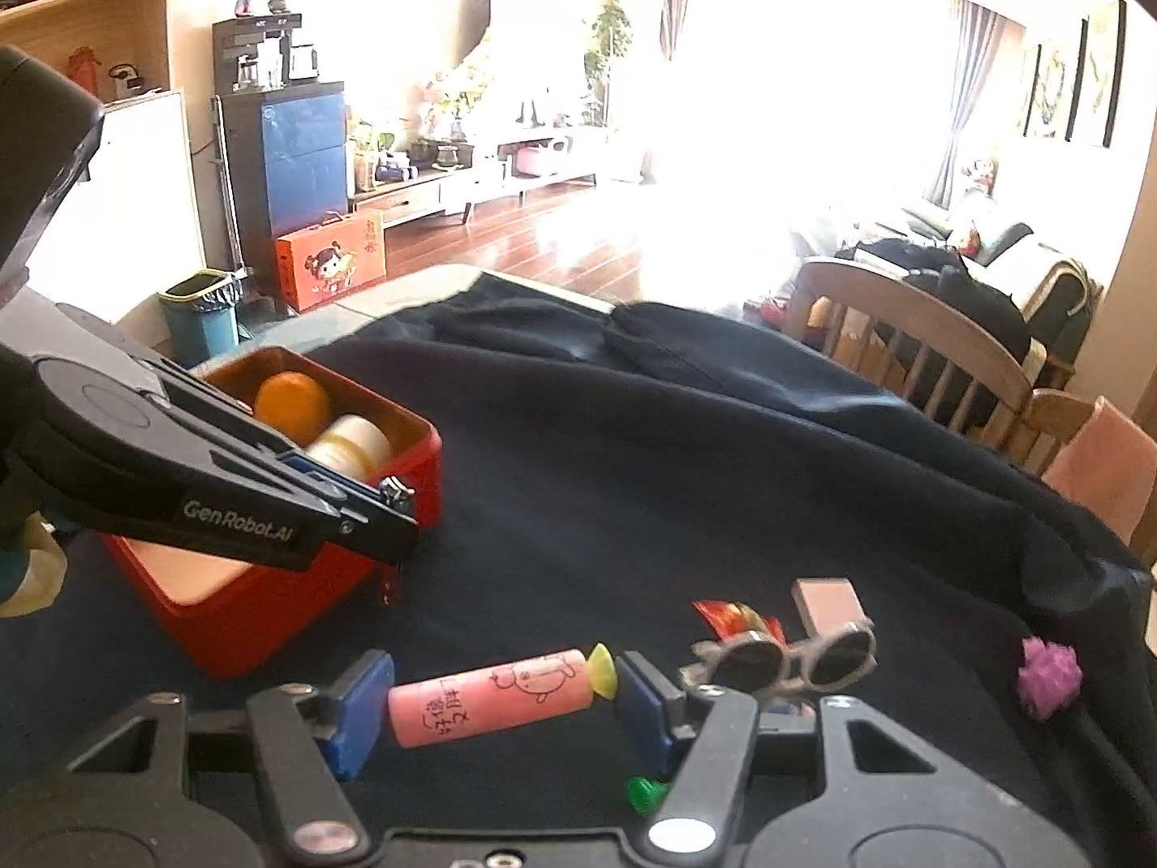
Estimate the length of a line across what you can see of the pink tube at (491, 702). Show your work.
True size ≈ 1.5 cm
Edges: (484, 668), (497, 730)
Apparent size = sqrt((497 - 484)^2 + (730 - 668)^2) = 63 px
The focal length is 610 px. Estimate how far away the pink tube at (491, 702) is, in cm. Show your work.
Depth = focal length * true size / apparent size = 610 * 1.5 / 63 = 14.5 cm
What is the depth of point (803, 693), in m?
0.293
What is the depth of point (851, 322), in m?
1.599
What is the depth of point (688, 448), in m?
0.407
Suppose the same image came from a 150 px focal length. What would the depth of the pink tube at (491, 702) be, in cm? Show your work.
Depth = focal length * true size / apparent size = 150 * 1.5 / 63 = 3.6 cm
